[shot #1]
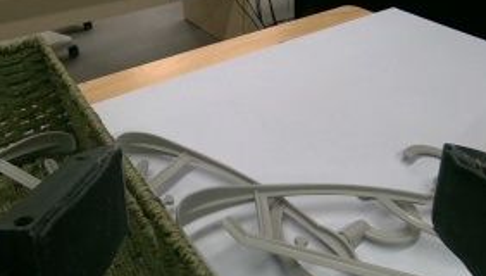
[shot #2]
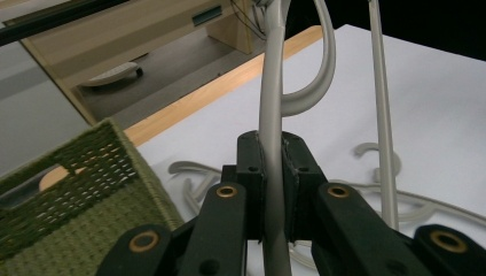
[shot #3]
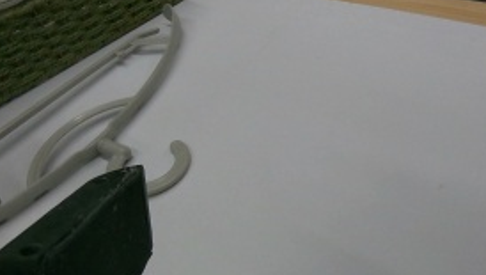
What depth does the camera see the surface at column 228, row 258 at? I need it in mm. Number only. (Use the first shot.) 283
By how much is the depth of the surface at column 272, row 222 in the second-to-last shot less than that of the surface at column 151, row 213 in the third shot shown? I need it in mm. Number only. 193
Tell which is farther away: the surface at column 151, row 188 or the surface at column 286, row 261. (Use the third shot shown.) surface at column 151, row 188
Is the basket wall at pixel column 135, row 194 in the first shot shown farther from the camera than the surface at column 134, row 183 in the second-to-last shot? No
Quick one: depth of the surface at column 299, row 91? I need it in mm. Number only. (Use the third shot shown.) 345
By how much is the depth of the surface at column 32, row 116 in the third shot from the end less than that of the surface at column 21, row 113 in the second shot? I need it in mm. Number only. 784
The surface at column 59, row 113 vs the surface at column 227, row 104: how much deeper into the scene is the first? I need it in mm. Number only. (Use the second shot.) 724
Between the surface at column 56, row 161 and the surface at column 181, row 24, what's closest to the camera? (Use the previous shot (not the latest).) surface at column 56, row 161
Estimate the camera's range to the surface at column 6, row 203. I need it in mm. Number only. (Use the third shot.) 303
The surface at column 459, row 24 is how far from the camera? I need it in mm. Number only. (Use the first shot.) 1053
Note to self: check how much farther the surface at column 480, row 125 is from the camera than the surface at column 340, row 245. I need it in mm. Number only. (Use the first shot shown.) 140
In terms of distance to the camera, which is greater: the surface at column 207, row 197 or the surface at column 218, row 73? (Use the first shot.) surface at column 218, row 73
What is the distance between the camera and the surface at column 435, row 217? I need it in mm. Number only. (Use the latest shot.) 223
